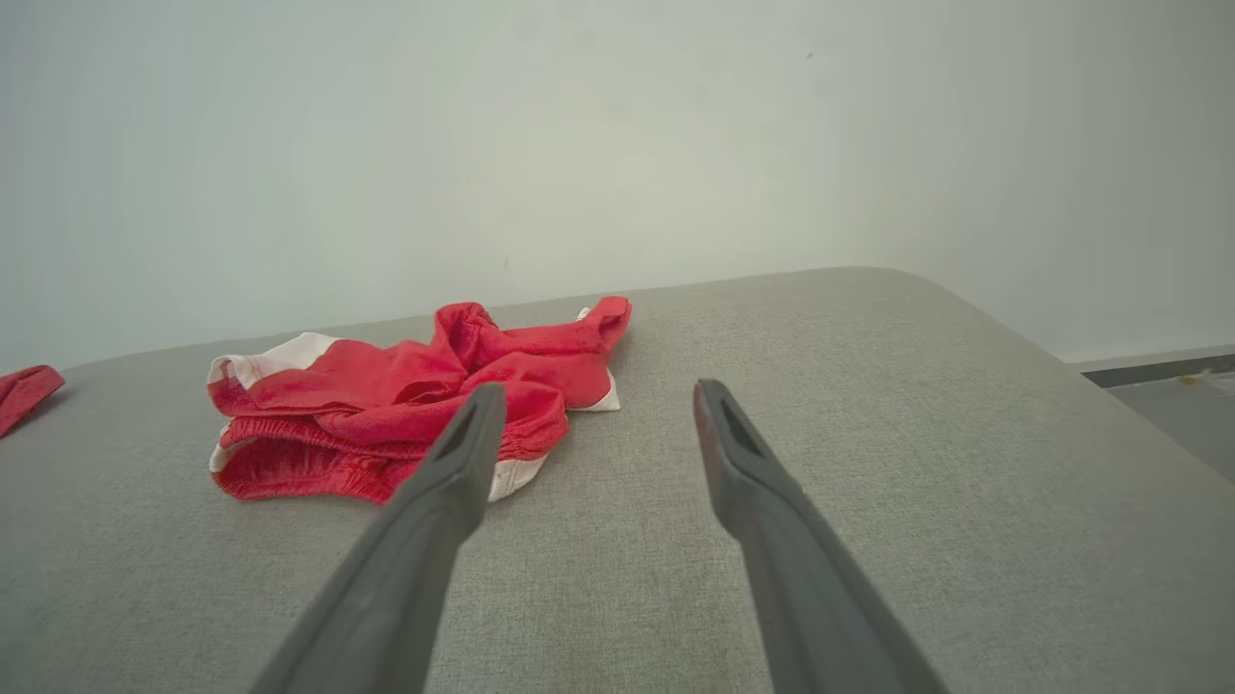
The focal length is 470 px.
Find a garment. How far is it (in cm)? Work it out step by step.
Position in the image: (415, 400)
Opposite edges: (218, 410), (602, 397)
Apparent size = sqrt((602 - 218)^2 + (410 - 397)^2) = 384 px
Physical size: about 22.9 cm
Depth = focal length * physical size / apparent size = 470 * 22.9 / 384 = 28.0 cm
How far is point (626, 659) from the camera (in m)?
0.194
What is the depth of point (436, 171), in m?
0.587
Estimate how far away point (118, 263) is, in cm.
63.5
